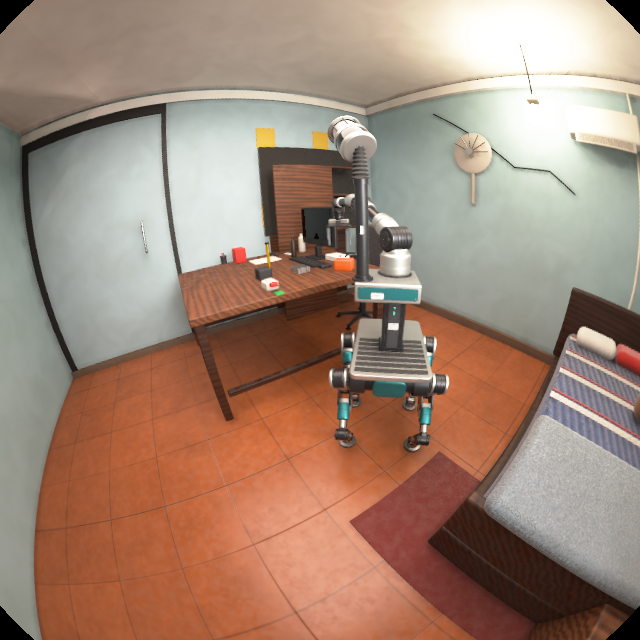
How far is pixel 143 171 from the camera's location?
5.742 ft

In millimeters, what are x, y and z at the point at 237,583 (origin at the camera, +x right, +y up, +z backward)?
(-346, -1105, -637)

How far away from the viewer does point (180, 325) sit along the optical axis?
98.43 inches

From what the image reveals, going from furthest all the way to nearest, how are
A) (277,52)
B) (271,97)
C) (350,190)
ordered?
(350,190) > (271,97) > (277,52)

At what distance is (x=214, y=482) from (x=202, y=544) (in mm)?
378

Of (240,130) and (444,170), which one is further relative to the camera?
(444,170)

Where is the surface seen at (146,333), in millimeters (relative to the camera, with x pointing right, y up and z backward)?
(-1831, -142, -2304)

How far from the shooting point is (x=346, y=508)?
1005 mm

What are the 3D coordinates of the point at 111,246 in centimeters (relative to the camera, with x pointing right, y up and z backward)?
(-198.4, 69.9, -183.0)

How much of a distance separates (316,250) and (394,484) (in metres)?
1.92

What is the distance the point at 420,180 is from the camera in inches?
99.65

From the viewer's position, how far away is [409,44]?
1.11 m

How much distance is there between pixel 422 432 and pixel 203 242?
8.127 feet

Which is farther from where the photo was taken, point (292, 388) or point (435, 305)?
point (435, 305)

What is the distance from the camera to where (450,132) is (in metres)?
1.96

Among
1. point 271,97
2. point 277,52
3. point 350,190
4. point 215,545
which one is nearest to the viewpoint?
point 215,545

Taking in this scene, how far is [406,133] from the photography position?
2404mm

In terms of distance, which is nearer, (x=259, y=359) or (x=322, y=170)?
(x=259, y=359)

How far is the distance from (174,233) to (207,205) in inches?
16.93

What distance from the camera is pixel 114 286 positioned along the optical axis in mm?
1967

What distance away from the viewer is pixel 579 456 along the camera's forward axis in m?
0.48

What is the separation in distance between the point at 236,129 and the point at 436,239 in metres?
2.49

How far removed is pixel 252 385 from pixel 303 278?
780 millimetres
